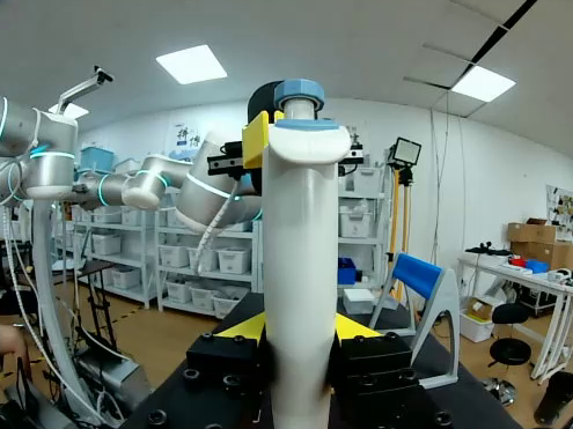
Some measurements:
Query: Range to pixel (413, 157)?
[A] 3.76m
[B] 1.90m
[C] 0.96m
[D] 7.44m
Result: B
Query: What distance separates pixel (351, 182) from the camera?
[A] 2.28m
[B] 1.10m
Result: A
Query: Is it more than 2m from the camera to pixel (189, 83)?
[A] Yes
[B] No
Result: A
